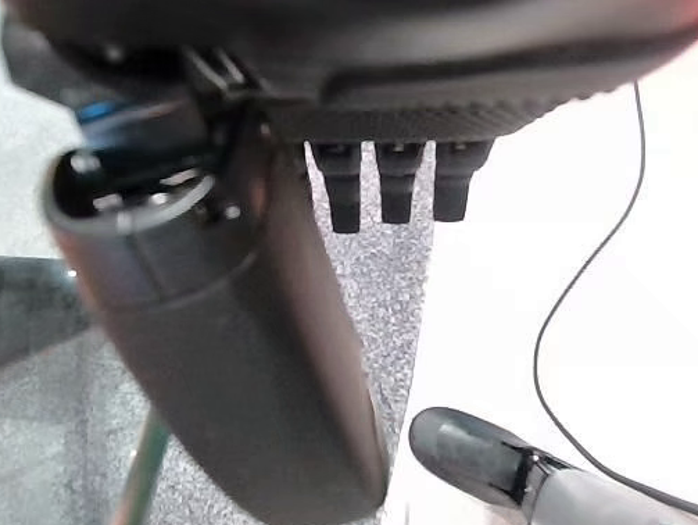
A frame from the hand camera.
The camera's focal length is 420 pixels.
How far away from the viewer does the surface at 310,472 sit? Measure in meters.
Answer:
around 0.084m
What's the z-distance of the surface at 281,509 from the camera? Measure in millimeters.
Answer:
around 89mm
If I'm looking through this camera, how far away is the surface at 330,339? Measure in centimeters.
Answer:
around 7.5cm
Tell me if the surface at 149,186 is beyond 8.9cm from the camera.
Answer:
no
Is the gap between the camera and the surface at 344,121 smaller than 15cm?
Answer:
yes
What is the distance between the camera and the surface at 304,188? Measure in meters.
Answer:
around 0.071m
